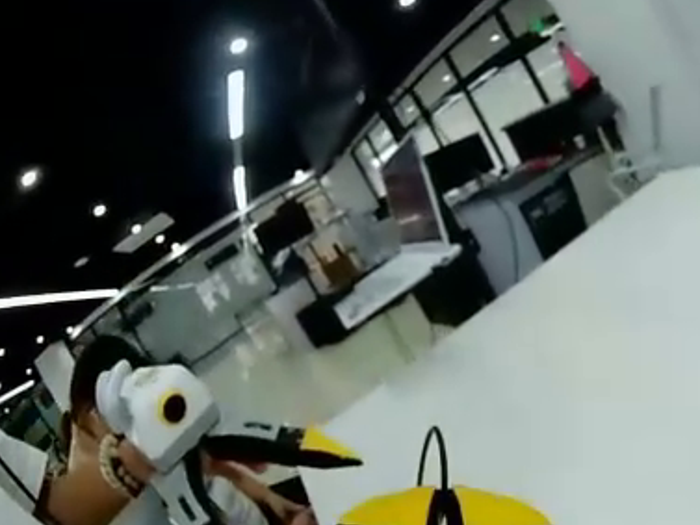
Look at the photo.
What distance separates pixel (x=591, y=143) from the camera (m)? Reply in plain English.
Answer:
Pixel (x=591, y=143) is at a depth of 2.06 metres.
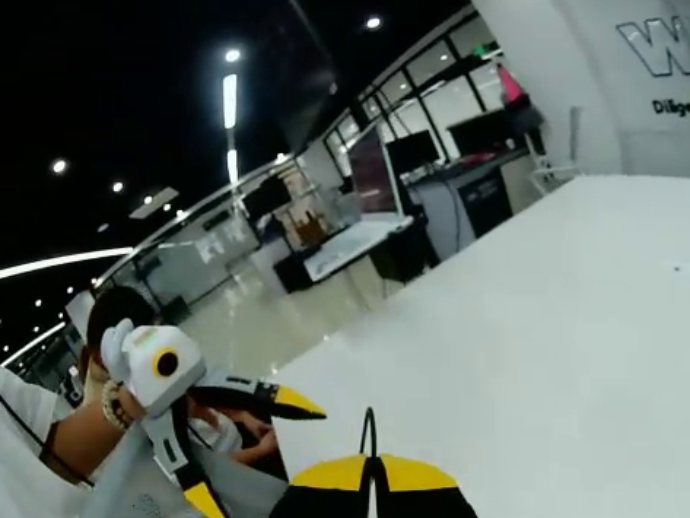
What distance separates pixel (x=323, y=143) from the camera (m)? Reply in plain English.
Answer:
Pixel (x=323, y=143) is at a depth of 5.29 metres.
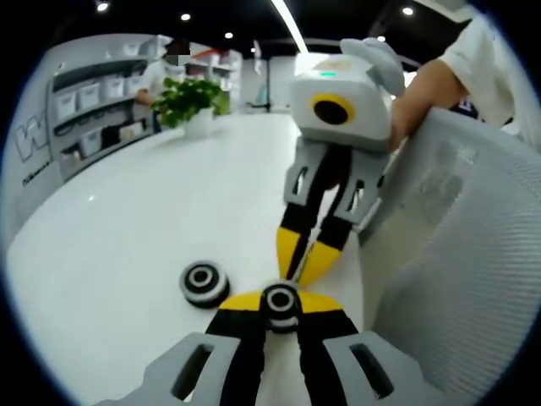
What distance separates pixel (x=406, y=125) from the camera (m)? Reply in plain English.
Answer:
Pixel (x=406, y=125) is at a depth of 0.15 metres.
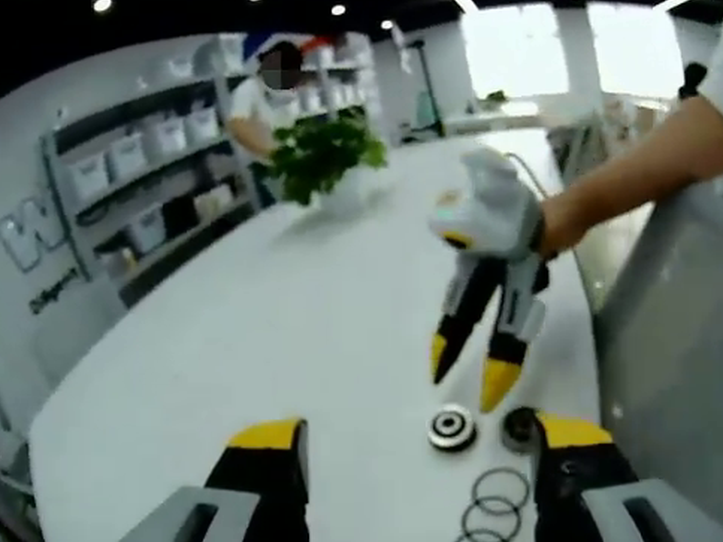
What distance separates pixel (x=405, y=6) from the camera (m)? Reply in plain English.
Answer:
Pixel (x=405, y=6) is at a depth of 3.46 metres.
